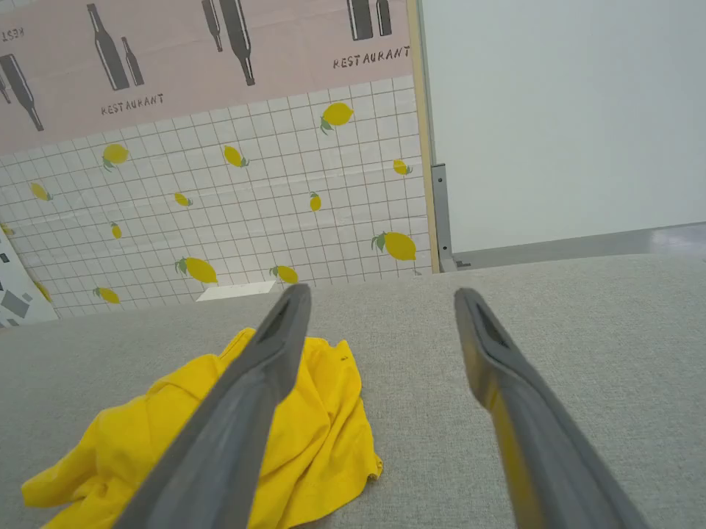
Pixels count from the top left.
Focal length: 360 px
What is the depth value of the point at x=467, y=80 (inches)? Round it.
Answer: Approximately 36 in.
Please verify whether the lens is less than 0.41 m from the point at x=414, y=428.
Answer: yes
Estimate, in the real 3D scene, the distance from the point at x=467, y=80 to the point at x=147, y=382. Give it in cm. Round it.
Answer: Straight line: 97 cm.
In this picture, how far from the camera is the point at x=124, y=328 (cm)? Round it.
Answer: The depth is 48 cm.
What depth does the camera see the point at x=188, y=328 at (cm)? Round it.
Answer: It's about 44 cm away.
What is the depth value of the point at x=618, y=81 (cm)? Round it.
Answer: Around 89 cm.
